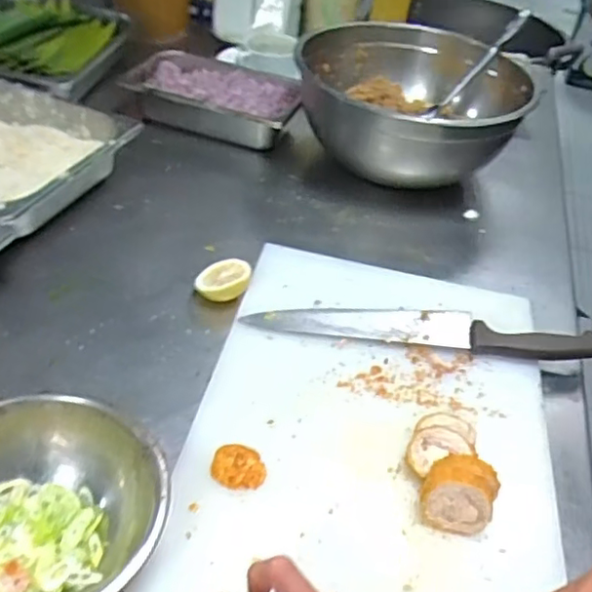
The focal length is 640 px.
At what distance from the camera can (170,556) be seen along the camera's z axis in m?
0.457

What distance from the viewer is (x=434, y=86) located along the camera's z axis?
995 mm

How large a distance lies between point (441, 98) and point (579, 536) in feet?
2.291

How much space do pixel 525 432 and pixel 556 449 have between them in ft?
0.113

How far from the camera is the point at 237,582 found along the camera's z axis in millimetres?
448

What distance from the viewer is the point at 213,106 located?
0.929m

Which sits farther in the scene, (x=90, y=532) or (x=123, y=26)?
(x=123, y=26)

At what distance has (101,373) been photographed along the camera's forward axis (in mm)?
588

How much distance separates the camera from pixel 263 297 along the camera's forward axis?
672 mm

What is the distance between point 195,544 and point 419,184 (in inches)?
23.07

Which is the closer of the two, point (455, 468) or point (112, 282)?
point (455, 468)

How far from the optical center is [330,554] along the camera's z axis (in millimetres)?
466

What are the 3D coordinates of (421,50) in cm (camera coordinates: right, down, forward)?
(20.6, -40.3, 104.4)

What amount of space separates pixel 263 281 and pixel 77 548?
0.326m

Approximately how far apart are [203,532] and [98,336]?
238mm

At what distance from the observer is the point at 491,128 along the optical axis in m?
0.773

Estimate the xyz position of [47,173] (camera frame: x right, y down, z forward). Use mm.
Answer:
(-311, -154, 794)

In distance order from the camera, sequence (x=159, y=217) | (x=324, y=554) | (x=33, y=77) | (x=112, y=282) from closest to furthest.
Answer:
(x=324, y=554)
(x=112, y=282)
(x=159, y=217)
(x=33, y=77)

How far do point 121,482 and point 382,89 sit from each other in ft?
2.618

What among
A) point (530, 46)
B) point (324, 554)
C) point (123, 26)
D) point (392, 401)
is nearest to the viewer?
point (324, 554)

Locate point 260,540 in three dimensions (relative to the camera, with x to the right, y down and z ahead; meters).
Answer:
(-0.026, 0.180, 0.468)

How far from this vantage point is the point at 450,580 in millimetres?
462

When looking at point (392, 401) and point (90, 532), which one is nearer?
point (90, 532)
